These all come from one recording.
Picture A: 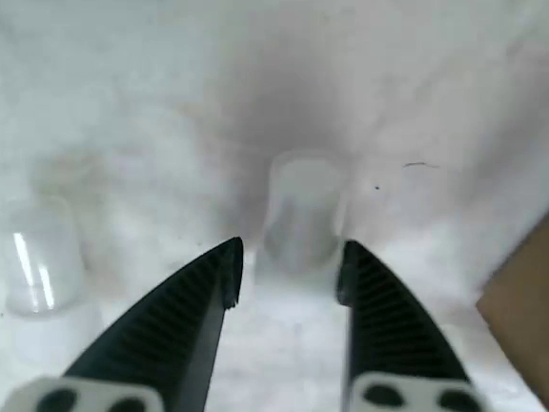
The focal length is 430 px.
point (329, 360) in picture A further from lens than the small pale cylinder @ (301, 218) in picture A Yep
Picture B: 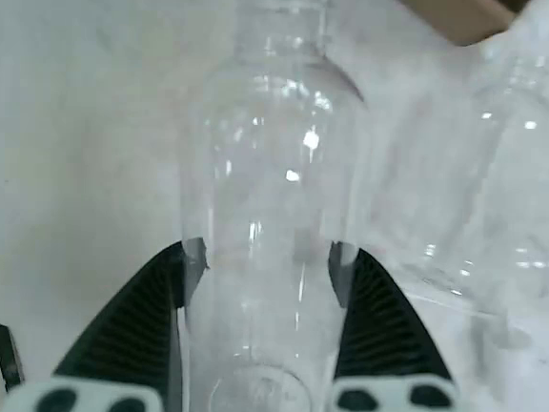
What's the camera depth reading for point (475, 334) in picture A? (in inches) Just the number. 7.1
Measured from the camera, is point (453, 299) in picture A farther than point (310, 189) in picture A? Yep
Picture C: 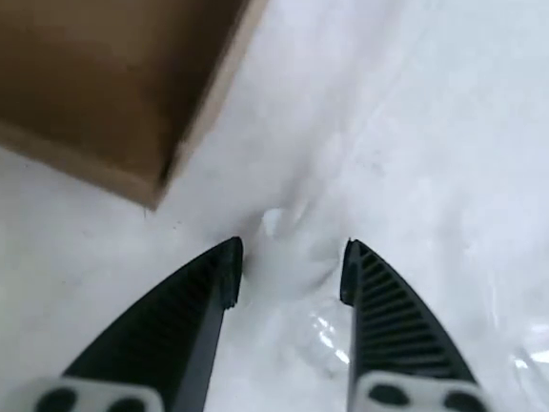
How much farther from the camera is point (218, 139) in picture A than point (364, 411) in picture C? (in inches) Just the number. 2.4
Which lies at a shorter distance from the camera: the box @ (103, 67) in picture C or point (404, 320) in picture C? point (404, 320) in picture C
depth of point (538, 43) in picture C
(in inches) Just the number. 5.4
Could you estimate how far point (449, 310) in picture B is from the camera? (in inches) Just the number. 9.5
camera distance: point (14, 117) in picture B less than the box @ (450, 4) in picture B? Nope
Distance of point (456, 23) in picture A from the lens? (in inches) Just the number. 4.8
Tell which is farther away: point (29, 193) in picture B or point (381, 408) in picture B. point (29, 193) in picture B
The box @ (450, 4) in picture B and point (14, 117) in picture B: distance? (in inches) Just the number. 8.4
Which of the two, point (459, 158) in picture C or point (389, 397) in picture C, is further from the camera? point (459, 158) in picture C
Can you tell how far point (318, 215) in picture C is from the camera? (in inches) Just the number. 6.0
